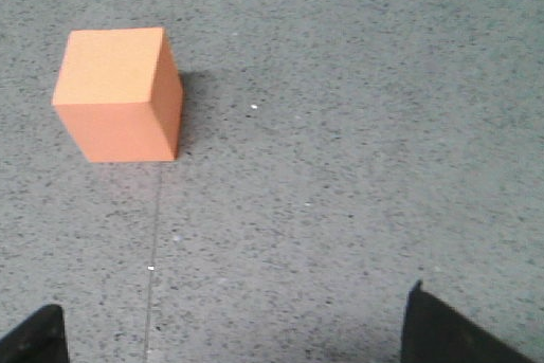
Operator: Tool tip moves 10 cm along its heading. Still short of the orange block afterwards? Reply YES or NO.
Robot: YES
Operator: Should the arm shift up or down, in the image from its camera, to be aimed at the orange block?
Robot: up
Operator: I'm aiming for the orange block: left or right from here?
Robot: left
